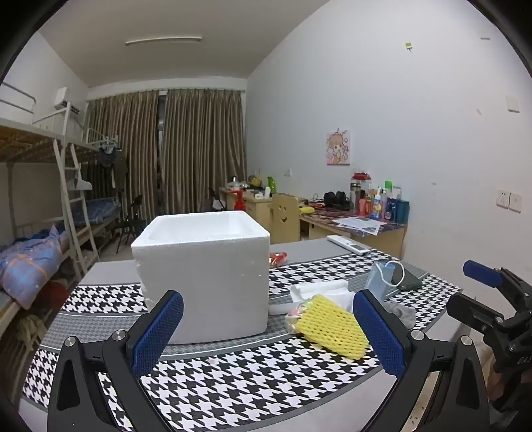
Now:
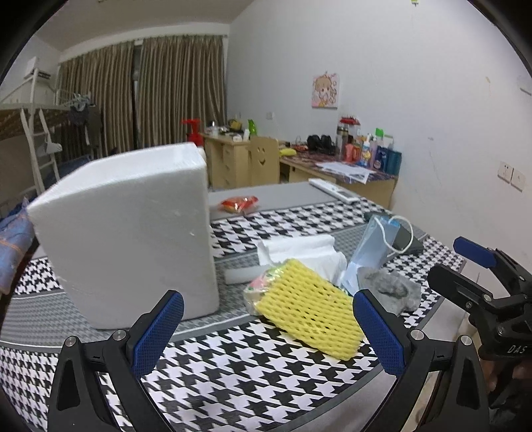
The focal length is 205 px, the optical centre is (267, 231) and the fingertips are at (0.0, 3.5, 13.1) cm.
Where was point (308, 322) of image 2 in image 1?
[330, 334]
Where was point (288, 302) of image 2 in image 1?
[316, 322]
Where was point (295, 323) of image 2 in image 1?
[321, 335]
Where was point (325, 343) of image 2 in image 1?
[342, 347]
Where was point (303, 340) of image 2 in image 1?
[327, 347]
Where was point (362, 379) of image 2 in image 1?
[370, 372]
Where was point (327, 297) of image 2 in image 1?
[342, 318]
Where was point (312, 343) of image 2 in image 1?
[333, 348]
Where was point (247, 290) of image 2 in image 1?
[287, 316]
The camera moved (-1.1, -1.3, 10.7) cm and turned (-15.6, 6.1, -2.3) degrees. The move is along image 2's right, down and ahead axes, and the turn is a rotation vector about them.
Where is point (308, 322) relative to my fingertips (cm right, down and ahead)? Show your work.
Same point in image 1: (330, 334)
Lens distortion: too large to triangulate
Estimated depth: about 18.1 cm
Right of the camera: about 3.9 cm
Down from the camera: about 8.7 cm
From the fingertips = (right, down, depth) - fingertips = (3.9, 8.7, 18.1) - (0.0, 3.5, 13.1) = (3.9, 5.2, 5.0) cm
Between the fingers? no
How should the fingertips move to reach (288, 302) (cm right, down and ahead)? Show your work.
Same point in image 1: (316, 322)
Lens distortion: too large to triangulate
Estimated depth: about 18.8 cm
Right of the camera: about 2.0 cm
Down from the camera: about 6.8 cm
From the fingertips = (right, down, depth) - fingertips = (2.0, 6.8, 18.8) - (0.0, 3.5, 13.1) = (2.0, 3.3, 5.7) cm
Between the fingers? no
